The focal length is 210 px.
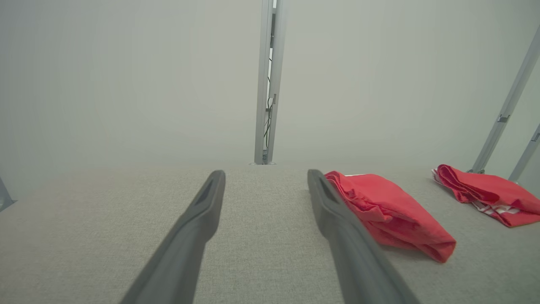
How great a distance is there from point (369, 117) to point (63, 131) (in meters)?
1.058

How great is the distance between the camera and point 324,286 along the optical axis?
226 mm

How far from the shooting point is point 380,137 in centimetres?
83.6

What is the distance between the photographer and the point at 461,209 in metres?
0.382

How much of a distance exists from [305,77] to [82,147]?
2.578 feet

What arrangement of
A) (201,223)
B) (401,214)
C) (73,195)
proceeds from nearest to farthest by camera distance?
(201,223) → (401,214) → (73,195)

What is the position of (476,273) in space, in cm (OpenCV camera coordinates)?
(27.1, 14.8, 25.6)

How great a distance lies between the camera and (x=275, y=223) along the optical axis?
0.305 metres

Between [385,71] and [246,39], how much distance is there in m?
0.500

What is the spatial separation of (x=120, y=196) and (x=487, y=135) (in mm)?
1357

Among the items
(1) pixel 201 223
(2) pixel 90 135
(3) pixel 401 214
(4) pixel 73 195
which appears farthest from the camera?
(2) pixel 90 135

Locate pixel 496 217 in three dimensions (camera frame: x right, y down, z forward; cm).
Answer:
(41.4, 10.3, 35.9)

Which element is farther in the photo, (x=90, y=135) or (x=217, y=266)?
(x=90, y=135)

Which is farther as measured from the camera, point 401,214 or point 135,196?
point 135,196

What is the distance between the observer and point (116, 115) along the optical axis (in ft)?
2.119

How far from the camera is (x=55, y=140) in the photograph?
635 millimetres

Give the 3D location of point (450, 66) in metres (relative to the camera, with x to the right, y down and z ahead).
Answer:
(0.672, -0.354, 0.745)

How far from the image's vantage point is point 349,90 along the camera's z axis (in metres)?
0.744

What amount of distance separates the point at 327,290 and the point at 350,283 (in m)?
0.196

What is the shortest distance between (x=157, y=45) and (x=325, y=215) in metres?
0.713

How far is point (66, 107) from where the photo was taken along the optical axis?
600 mm

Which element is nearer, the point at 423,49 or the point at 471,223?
the point at 471,223

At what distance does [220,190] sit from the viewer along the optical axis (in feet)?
0.303
